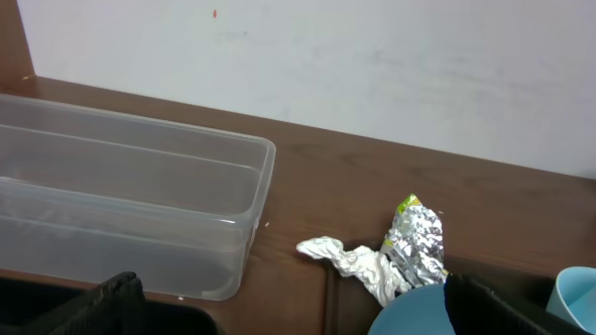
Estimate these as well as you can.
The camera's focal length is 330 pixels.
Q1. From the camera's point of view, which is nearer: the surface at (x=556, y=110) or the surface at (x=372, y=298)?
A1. The surface at (x=372, y=298)

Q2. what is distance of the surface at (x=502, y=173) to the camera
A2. 58.6 cm

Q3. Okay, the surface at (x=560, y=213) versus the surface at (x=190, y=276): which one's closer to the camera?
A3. The surface at (x=190, y=276)

